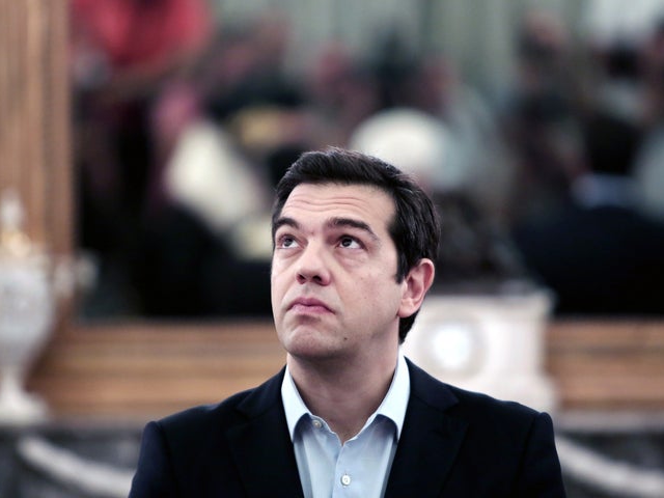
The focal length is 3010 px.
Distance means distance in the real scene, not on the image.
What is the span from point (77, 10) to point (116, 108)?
69 cm

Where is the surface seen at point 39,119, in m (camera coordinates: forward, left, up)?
(19.09, 1.86, 0.82)

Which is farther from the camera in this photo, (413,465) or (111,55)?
(111,55)

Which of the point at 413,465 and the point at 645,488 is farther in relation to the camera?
the point at 645,488

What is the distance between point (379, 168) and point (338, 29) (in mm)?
13498

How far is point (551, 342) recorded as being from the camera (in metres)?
19.4

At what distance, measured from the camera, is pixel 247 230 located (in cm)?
1956

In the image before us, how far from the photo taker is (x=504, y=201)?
19.9 m

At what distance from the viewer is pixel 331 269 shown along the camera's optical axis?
241 inches

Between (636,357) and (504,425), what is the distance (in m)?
13.3

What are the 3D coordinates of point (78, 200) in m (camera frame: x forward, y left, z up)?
(19.48, 1.64, 0.31)

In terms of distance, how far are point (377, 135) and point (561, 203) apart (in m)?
1.31

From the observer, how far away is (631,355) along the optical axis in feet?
64.4

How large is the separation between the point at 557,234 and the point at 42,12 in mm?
3694

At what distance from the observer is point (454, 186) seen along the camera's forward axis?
1996 centimetres

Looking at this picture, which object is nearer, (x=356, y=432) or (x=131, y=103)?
(x=356, y=432)

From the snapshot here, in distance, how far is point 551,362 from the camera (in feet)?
63.8

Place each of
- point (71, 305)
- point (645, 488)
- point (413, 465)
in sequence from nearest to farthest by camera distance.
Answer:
point (413, 465) < point (645, 488) < point (71, 305)

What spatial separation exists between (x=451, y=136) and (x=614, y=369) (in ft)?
6.26

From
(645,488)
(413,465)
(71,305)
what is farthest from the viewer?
(71,305)

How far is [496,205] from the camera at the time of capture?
19.9m

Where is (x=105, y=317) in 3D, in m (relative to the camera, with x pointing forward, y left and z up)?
(19.46, 1.47, -0.45)

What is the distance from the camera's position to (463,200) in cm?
1989
